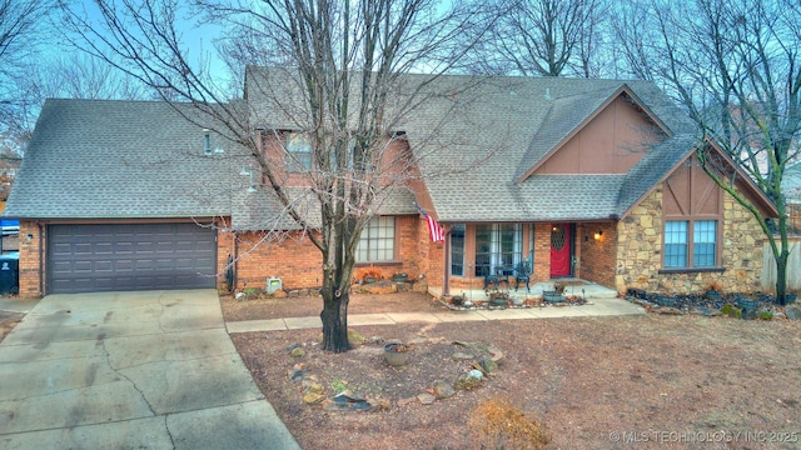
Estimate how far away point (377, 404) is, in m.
7.367
